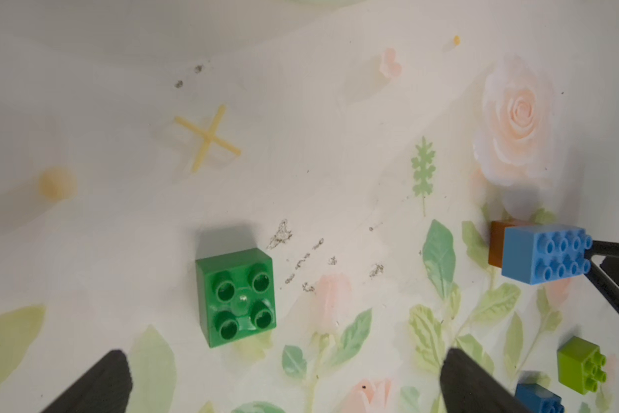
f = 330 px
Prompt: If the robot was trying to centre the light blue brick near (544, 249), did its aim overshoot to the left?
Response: Yes

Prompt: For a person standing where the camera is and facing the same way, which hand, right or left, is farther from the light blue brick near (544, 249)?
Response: Left

